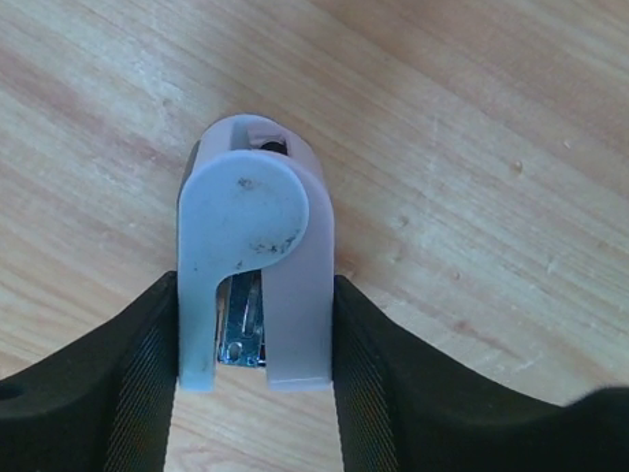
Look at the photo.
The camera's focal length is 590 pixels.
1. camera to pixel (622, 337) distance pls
162 mm.
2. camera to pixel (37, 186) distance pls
144 mm.
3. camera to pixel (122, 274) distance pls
154 mm.
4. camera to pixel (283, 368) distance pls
132 mm.
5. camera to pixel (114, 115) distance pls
136 mm.
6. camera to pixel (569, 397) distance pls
171 mm.
